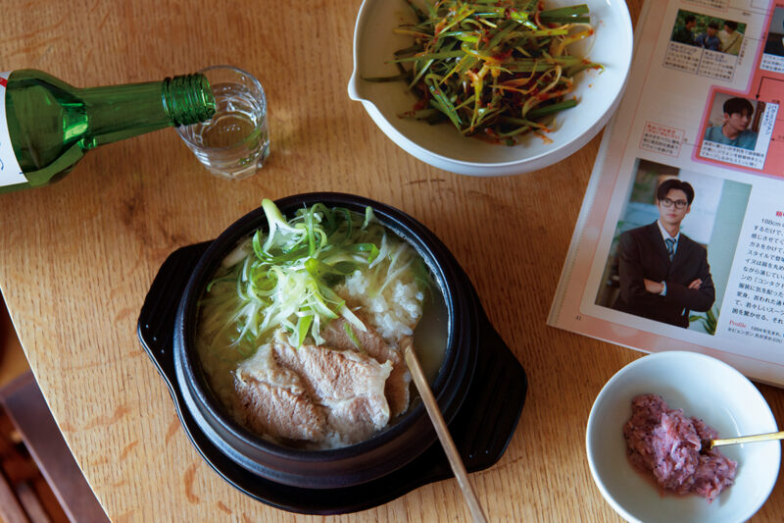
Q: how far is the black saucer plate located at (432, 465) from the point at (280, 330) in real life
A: 12.9 cm
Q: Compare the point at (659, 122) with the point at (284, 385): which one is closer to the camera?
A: The point at (284, 385)
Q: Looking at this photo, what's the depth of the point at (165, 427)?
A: 58.2 cm
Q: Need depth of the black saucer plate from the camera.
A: 54.1 cm
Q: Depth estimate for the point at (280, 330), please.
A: 54.9 cm
